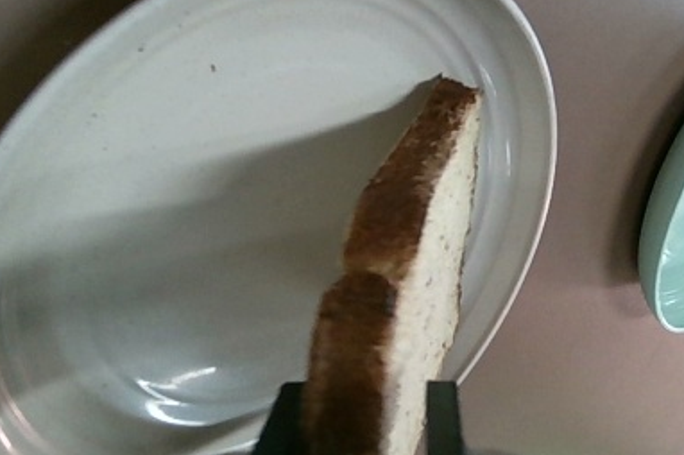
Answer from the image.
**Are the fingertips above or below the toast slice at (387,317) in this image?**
Below

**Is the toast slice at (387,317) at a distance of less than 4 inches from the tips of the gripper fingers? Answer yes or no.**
Yes

